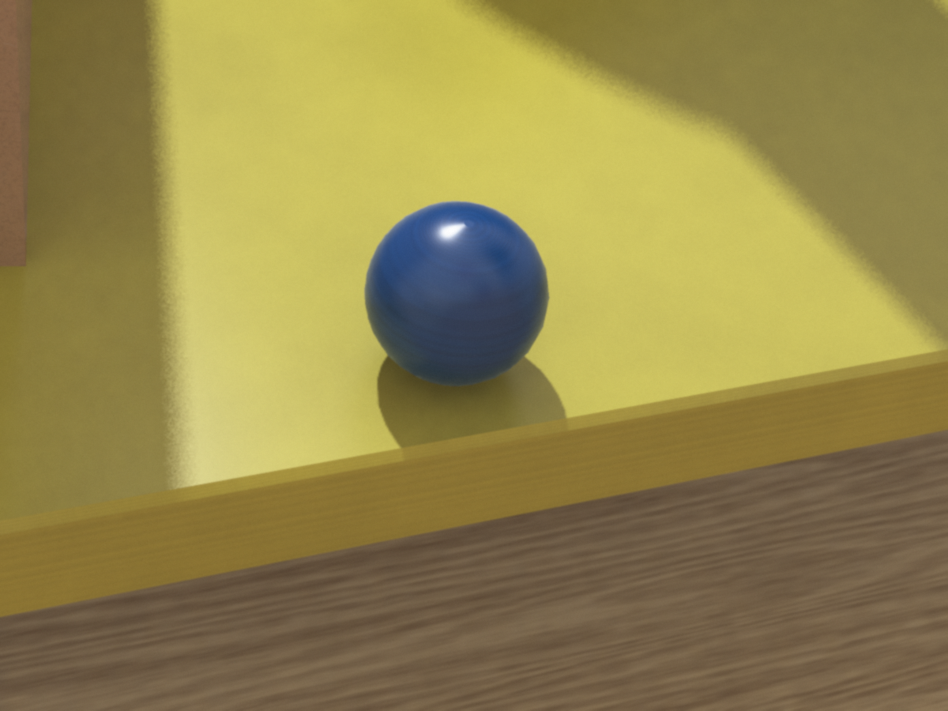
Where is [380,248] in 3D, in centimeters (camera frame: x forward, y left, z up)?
(40.8, 2.0, 2.3)

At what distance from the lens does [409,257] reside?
15.68 inches

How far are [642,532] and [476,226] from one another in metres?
1.269

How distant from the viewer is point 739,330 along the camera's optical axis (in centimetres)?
44.8

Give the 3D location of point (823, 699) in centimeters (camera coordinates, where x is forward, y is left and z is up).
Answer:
(154.7, -28.2, -27.8)

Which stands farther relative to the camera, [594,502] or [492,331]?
[594,502]

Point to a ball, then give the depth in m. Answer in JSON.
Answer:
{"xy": [457, 293], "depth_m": 0.394}

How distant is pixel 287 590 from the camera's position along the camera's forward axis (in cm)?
155.3

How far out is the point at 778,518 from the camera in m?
1.681

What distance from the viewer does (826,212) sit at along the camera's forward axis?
1.589ft

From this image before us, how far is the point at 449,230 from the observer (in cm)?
39.9

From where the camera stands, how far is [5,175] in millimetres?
412

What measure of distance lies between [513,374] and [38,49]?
0.517ft

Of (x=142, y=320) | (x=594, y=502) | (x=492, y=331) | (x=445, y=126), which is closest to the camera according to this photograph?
(x=492, y=331)

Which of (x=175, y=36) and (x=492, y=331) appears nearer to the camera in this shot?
(x=492, y=331)

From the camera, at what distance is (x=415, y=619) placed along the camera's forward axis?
1549mm

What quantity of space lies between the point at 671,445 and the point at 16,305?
0.493 ft
